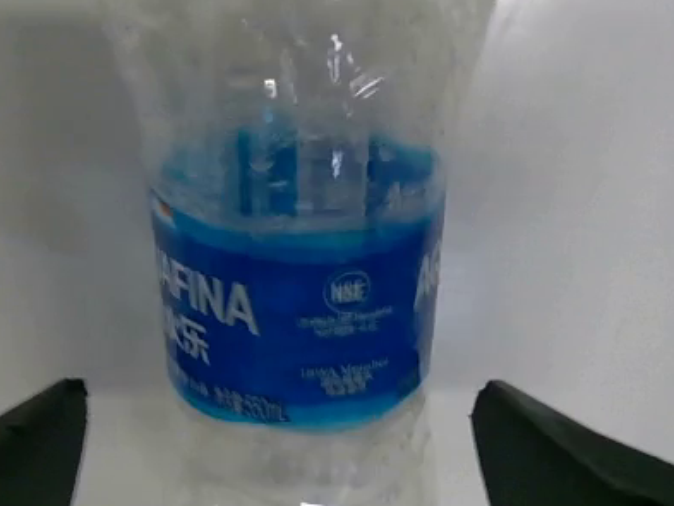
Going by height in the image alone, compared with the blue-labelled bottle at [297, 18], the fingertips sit lower.
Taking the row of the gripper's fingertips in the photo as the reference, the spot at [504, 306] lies above it.
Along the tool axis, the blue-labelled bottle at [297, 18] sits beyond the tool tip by 0.057 meters.
